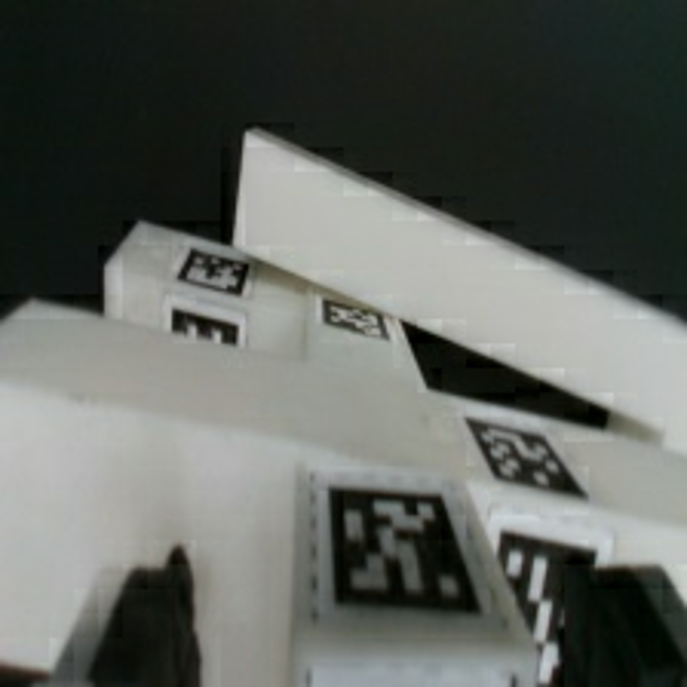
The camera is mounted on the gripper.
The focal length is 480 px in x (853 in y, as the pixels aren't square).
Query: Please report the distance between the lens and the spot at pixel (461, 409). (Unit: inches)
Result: Roughly 4.5 in
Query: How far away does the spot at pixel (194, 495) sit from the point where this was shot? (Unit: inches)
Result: Roughly 3.4 in
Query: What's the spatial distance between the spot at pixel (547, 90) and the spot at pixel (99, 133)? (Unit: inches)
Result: Roughly 6.3 in
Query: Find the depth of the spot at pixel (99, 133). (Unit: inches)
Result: Roughly 6.7 in
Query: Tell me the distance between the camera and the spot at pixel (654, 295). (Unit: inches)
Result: Roughly 7.6 in
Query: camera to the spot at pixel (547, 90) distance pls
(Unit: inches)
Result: Roughly 7.0 in
